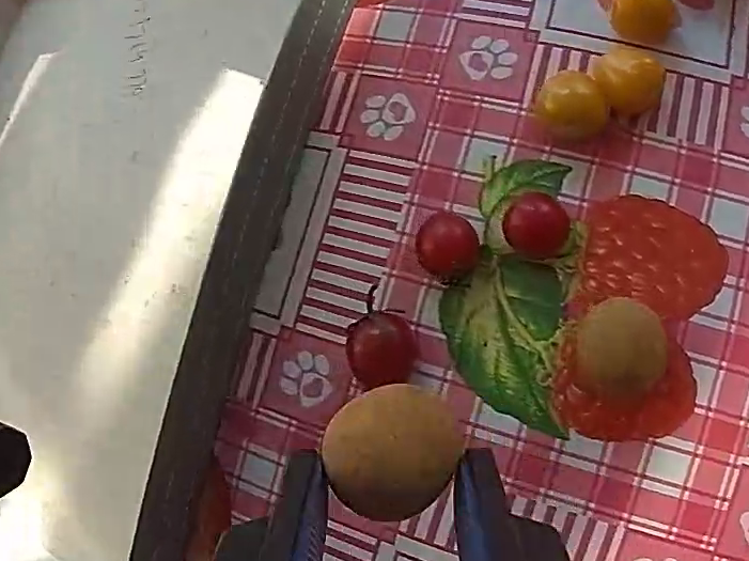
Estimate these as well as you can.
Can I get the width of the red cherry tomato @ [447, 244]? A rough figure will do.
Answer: 20 mm or so.
